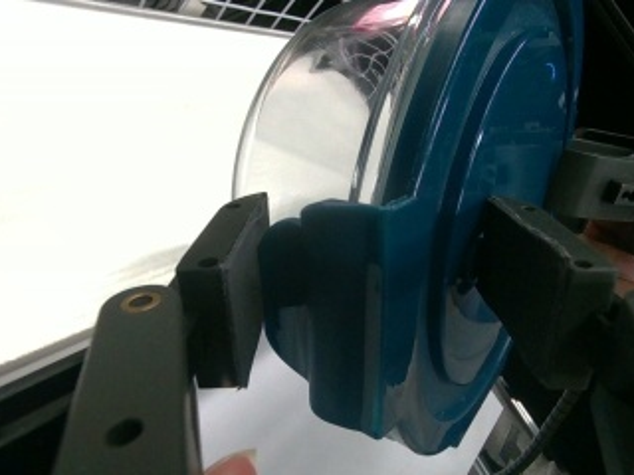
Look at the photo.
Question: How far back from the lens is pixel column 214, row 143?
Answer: Maybe 48.2 cm.

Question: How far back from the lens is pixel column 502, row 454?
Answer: Maybe 159.0 cm.

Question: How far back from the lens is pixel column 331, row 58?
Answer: Maybe 12.5 cm.

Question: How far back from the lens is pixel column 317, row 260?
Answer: Maybe 8.8 cm.

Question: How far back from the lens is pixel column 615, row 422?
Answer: Maybe 6.6 cm.

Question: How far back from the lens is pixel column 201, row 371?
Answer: Maybe 8.3 cm.

